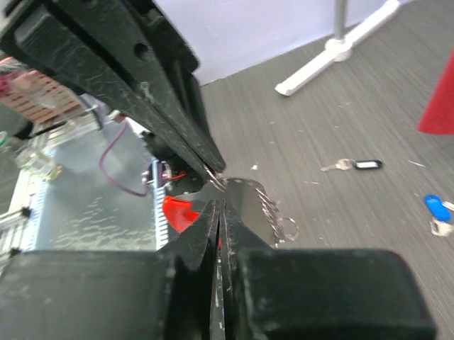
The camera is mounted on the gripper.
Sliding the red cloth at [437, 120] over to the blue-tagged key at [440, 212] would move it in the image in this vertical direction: down.
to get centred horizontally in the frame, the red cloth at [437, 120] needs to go left.
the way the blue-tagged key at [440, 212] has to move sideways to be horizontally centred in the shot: left.
